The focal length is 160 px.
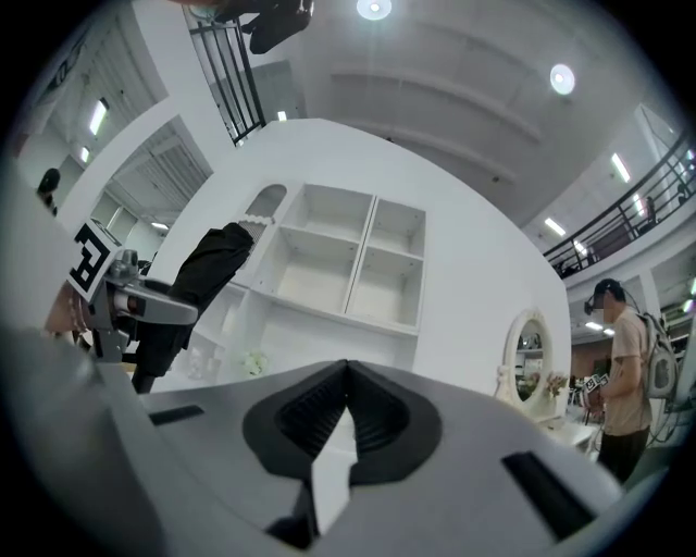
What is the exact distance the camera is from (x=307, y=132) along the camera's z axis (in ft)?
4.725

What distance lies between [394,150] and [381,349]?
1793 mm

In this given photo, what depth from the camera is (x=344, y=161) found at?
1226 millimetres

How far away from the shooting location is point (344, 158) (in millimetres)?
1246

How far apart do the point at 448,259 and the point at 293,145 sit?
1.737 metres

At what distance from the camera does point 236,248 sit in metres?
0.194

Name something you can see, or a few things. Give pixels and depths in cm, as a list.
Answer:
- umbrella (201, 277): 16.4 cm

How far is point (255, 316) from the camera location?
677 millimetres

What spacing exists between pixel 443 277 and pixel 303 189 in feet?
3.147

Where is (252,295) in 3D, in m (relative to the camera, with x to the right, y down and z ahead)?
(-0.420, 0.066, 0.633)

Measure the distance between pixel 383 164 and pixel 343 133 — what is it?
2.452ft

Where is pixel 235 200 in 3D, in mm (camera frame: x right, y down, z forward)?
(-869, -592, 1005)

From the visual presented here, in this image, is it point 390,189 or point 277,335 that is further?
point 390,189

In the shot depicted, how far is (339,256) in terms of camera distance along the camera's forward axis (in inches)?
33.34

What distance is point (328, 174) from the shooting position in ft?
3.754

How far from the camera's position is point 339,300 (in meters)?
0.851

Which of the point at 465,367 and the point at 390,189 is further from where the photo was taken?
the point at 390,189

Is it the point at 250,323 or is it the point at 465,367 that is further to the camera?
the point at 465,367
